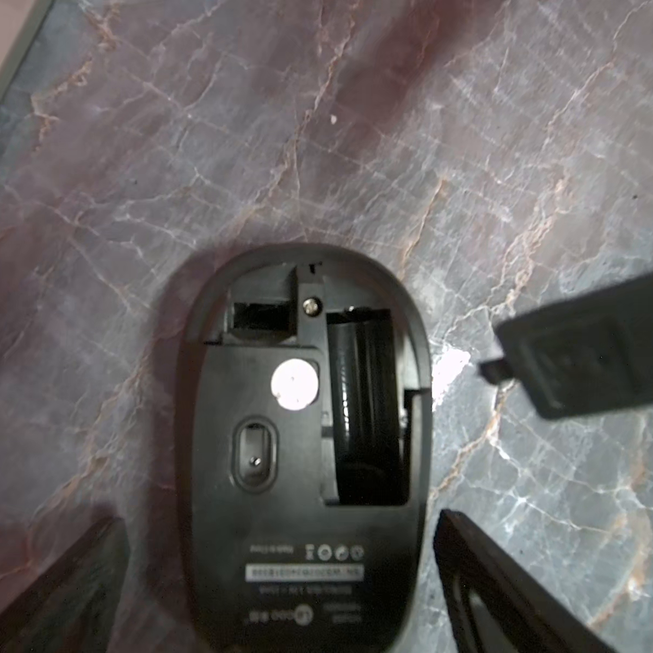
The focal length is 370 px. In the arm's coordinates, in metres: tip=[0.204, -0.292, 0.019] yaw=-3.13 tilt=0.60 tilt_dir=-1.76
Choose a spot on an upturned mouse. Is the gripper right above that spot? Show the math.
Upturned mouse: pixel (300, 431)
Spot straight below the gripper: (281, 531)
Error right in the picture ≈ 0.001 m
Error up in the picture ≈ 0.027 m
Picture right, in the arm's axes = (cos(yaw), sin(yaw)) = (cos(-3.13), sin(-3.13)) = (-1.000, -0.012)
Picture up, in the arm's axes = (-sin(yaw), cos(yaw)) = (0.012, -1.000)
Move = error right × picture right + error up × picture up = 0.001 × (-1.000, -0.012) + 0.027 × (0.012, -1.000) = (-0.001, -0.027) m
Target = tip + move = (0.204, -0.292) + (-0.001, -0.027) = (0.203, -0.319) m
Length of the move = √((-0.001)² + (-0.027)²) = 0.027 m
Lined up (within 0.02 m)? 0.027 ≥ 0.02, so no
